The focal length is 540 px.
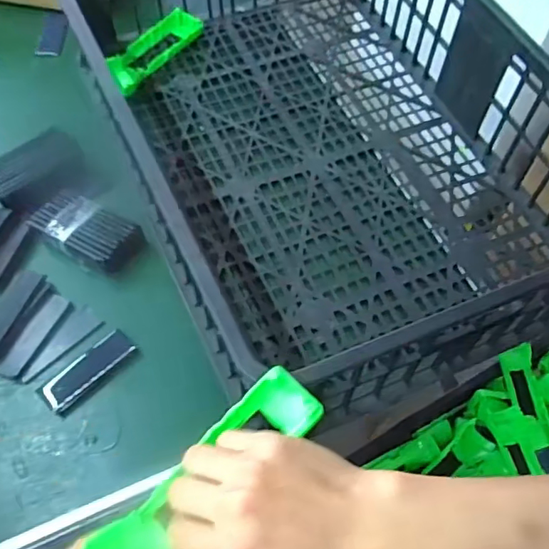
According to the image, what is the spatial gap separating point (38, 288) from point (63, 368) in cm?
9.3

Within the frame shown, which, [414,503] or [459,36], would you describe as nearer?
[414,503]

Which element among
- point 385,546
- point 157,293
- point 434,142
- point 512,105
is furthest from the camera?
point 434,142

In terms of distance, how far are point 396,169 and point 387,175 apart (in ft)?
0.05

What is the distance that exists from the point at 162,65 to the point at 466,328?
0.52m

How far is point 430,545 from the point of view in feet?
0.88

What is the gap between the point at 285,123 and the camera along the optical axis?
0.70 m

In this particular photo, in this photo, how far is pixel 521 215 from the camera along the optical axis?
0.62m

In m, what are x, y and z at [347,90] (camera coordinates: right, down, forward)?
(0.094, -0.227, 0.734)

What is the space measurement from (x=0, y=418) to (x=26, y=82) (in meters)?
0.46

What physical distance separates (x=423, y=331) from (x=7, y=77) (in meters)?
0.65

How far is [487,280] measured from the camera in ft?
1.84

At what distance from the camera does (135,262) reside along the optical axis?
22.33 inches

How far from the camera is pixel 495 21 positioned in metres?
0.60

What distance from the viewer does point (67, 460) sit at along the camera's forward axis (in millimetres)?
459

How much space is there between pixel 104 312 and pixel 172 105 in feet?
0.98

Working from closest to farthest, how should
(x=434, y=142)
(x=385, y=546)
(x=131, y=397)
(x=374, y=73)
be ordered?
(x=385, y=546) → (x=131, y=397) → (x=434, y=142) → (x=374, y=73)

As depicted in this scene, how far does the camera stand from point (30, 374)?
0.50 metres

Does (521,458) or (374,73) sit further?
(374,73)

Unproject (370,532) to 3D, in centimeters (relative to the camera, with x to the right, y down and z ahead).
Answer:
(5.2, 13.9, 27.1)

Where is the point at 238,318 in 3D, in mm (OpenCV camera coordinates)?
(-34, 47, 535)

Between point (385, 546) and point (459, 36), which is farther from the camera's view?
point (459, 36)

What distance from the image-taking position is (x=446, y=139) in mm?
682
